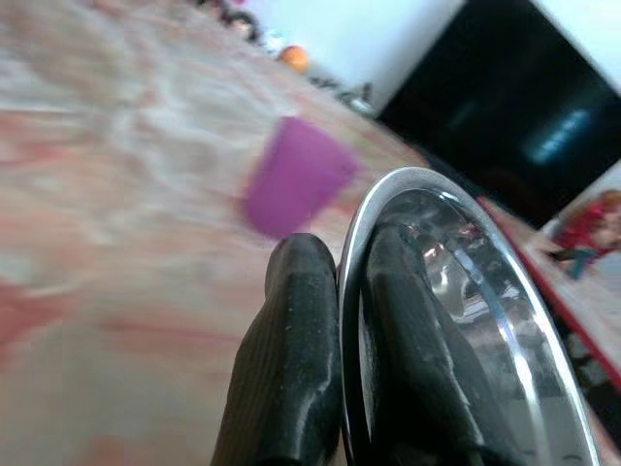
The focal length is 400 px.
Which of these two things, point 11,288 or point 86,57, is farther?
point 86,57

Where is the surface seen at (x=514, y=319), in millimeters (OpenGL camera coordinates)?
(90, -40, -176)

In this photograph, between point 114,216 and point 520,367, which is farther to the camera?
point 114,216

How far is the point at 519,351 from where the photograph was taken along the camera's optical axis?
0.17m

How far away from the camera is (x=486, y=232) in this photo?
0.17 meters

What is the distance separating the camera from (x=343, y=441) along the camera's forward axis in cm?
6.4

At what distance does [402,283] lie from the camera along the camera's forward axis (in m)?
0.07

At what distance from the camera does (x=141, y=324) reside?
7.76 inches

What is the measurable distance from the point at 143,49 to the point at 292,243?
44.5cm

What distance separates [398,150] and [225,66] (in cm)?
36.9

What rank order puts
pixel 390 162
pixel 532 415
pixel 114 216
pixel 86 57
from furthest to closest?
pixel 390 162, pixel 86 57, pixel 114 216, pixel 532 415

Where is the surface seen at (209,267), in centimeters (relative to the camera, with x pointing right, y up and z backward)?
(-6.7, -2.3, -25.2)

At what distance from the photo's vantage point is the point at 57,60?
0.33 meters

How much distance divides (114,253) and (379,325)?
197mm

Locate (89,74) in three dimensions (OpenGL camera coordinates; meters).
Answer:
(-0.193, 0.136, -0.339)

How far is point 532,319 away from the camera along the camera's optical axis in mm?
175

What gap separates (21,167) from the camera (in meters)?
0.23

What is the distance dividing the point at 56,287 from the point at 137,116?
194 millimetres

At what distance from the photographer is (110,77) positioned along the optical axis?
0.35m

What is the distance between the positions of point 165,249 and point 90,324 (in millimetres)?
69

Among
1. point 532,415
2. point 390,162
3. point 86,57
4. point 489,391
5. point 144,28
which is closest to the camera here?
point 489,391

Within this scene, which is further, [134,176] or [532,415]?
[134,176]

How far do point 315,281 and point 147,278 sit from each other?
0.18 m
